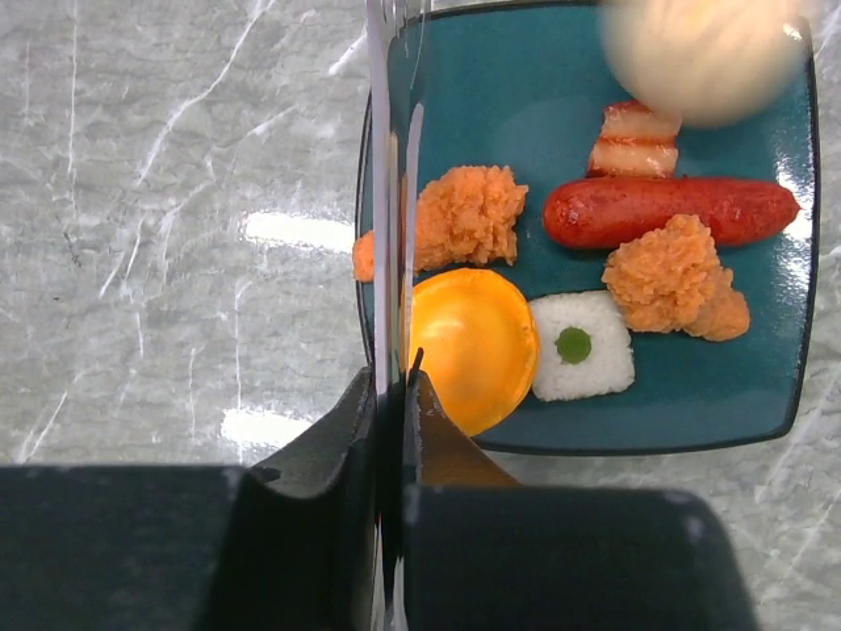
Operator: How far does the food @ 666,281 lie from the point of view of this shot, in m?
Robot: about 0.177 m
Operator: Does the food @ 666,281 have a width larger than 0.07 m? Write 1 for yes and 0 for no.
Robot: 0
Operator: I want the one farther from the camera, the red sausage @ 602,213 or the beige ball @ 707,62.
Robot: the red sausage
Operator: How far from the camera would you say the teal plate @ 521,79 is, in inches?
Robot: about 8.4 in
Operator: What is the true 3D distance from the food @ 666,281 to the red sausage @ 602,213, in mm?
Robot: about 33 mm
